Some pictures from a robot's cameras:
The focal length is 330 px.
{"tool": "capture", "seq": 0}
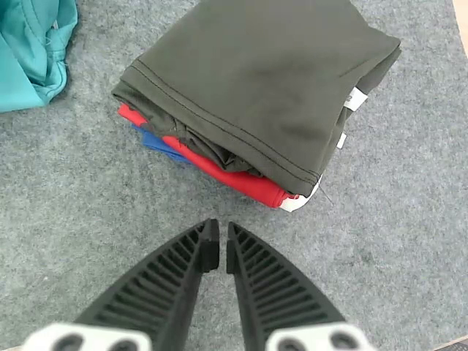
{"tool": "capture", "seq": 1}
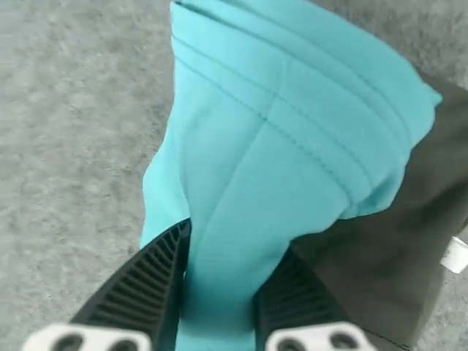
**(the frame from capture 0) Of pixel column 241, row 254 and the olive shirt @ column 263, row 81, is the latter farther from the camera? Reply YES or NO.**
YES

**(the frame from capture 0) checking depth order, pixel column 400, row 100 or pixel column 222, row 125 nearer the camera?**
Pixel column 222, row 125

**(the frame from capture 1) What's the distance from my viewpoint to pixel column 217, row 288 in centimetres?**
10.7 centimetres

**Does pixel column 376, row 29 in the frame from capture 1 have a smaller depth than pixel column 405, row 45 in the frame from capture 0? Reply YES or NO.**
YES

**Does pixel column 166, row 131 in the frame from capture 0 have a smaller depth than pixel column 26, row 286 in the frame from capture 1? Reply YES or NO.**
YES

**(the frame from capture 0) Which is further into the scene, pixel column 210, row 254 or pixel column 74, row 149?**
Pixel column 74, row 149

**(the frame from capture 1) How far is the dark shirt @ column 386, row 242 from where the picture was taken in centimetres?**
17.2 centimetres

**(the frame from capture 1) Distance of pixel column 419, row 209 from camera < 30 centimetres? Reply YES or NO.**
YES

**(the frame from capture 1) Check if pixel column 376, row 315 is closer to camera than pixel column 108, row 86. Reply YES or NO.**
YES

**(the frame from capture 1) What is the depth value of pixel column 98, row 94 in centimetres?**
25.9 centimetres

